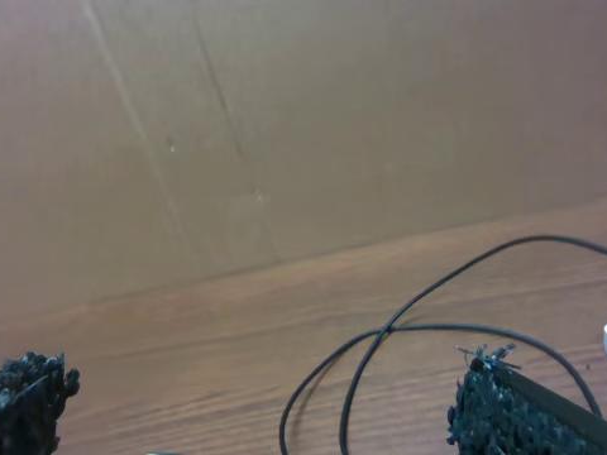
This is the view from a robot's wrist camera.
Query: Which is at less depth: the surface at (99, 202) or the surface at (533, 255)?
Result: the surface at (533, 255)
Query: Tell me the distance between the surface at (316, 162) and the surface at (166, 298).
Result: approx. 33.3 centimetres
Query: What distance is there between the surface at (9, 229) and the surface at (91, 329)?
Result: approx. 25.0 centimetres
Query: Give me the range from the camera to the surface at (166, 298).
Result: approx. 66.4 centimetres
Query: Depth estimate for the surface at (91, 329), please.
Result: approx. 64.5 centimetres
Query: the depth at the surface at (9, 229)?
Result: approx. 69.2 centimetres
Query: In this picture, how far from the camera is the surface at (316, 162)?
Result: approx. 58.5 centimetres
